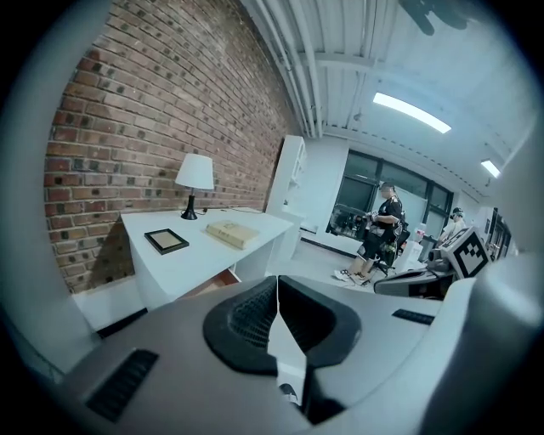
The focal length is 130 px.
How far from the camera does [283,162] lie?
184.5 cm

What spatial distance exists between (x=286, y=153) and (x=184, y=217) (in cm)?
166.2

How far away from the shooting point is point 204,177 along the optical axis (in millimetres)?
610

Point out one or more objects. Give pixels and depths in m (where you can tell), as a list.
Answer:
- desk (195, 259): 0.369 m
- person (381, 229)

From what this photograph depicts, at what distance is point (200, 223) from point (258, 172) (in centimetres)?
110.8

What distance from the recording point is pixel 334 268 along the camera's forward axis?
6.783ft

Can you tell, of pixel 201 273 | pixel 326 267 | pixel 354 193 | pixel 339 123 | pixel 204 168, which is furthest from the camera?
pixel 354 193

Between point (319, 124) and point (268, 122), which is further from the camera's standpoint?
point (319, 124)

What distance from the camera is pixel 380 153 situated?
95.08 inches

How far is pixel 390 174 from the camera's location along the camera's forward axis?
2.556 metres

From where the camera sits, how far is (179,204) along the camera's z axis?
0.749 meters

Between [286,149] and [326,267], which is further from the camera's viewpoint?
[326,267]

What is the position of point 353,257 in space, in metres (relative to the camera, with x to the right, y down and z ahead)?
(1.929, 1.013, 2.751)

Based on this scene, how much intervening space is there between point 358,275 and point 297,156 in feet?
7.396

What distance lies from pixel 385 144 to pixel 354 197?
1.510 metres

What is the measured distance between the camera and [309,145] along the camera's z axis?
2.795 m

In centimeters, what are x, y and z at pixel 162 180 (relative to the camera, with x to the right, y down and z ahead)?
(-63.4, -20.5, 59.2)

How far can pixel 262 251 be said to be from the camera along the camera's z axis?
3.590 feet
